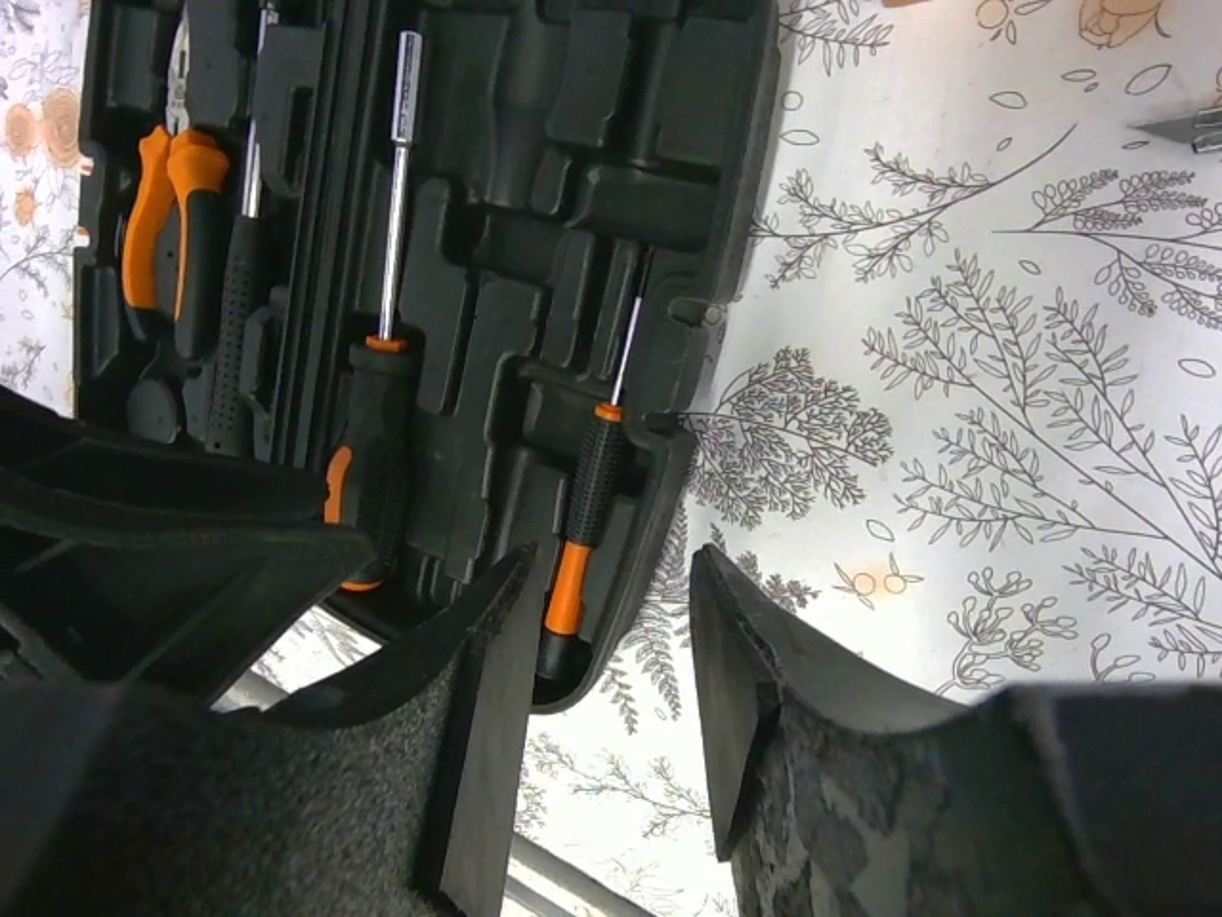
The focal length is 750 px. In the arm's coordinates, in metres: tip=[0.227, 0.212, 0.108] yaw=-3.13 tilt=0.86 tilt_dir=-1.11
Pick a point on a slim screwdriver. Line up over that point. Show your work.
Slim screwdriver: pixel (604, 444)
Where the gripper would land: (762, 491)
Gap right in the picture: about -0.043 m
Gap up in the picture: about 0.016 m
Picture right, in the arm's axes = (cos(yaw), sin(yaw)) = (cos(-3.13), sin(-3.13)) = (-1.000, -0.012)
Picture up, in the arm's axes = (-sin(yaw), cos(yaw)) = (0.012, -1.000)
Move = gap right * picture right + gap up * picture up = -0.043 * (-1.000, -0.012) + 0.016 * (0.012, -1.000) = (0.043, -0.015) m
New position = tip + move = (0.227, 0.212) + (0.043, -0.015) = (0.270, 0.197) m
Distance to move = sqrt(0.043^2 + (-0.015)^2) = 0.046 m
Lined up before moving (within 0.02 m)? 0.046 >= 0.02, so no
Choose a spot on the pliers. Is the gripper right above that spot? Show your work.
Pliers: pixel (184, 167)
Where the gripper would land: (762, 491)
Gap right in the picture: about -0.232 m
Gap up in the picture: about 0.123 m
Picture right, in the arm's axes = (cos(yaw), sin(yaw)) = (cos(-3.13), sin(-3.13)) = (-1.000, -0.012)
Picture up, in the arm's axes = (-sin(yaw), cos(yaw)) = (0.012, -1.000)
Move = gap right * picture right + gap up * picture up = -0.232 * (-1.000, -0.012) + 0.123 * (0.012, -1.000) = (0.233, -0.120) m
New position = tip + move = (0.227, 0.212) + (0.233, -0.120) = (0.460, 0.092) m
Distance to move = sqrt(0.233^2 + (-0.120)^2) = 0.262 m
Lined up (within 0.02 m)? 0.262 >= 0.02, so no
